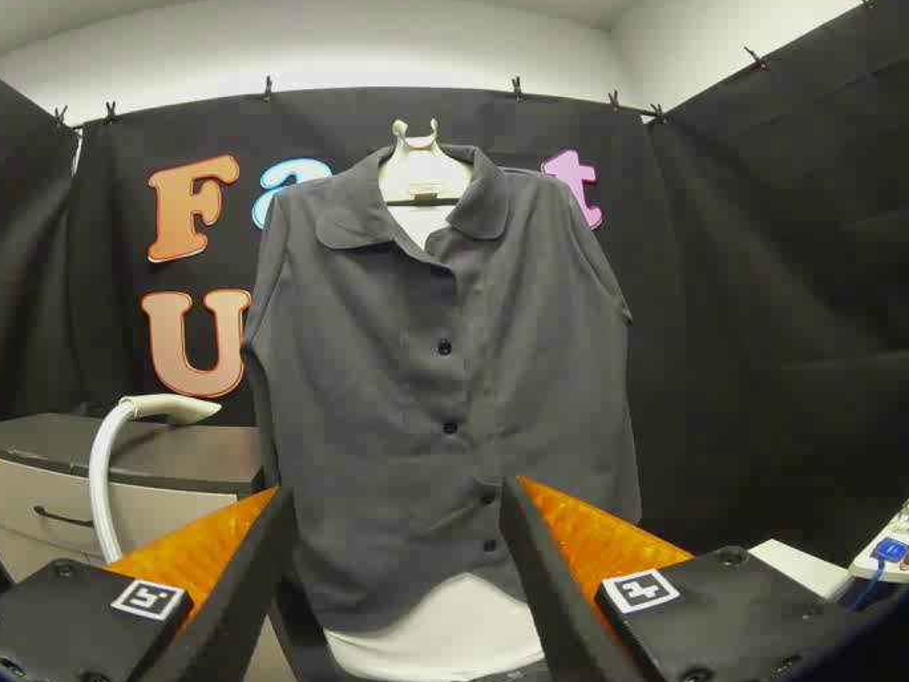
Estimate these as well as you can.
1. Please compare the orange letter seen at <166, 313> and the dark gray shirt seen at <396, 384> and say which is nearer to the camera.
The nearer one is the dark gray shirt.
